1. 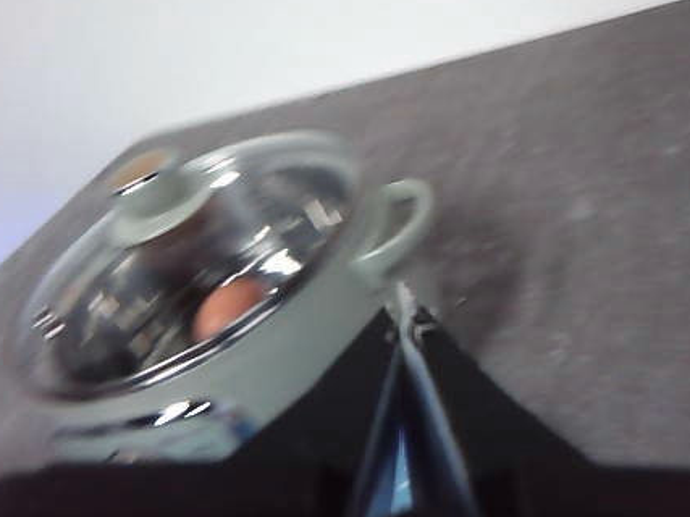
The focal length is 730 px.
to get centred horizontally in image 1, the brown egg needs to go right.
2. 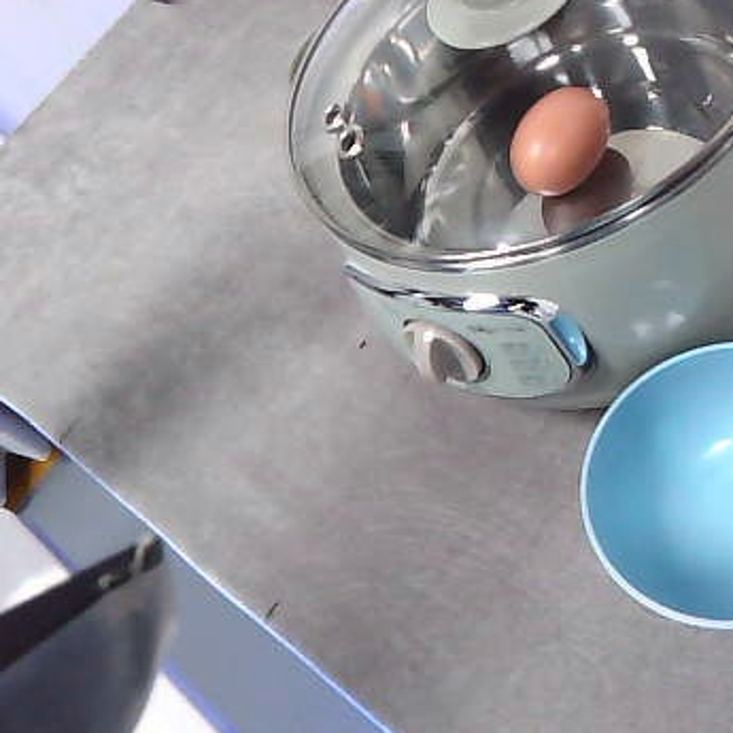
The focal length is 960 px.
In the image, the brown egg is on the right.
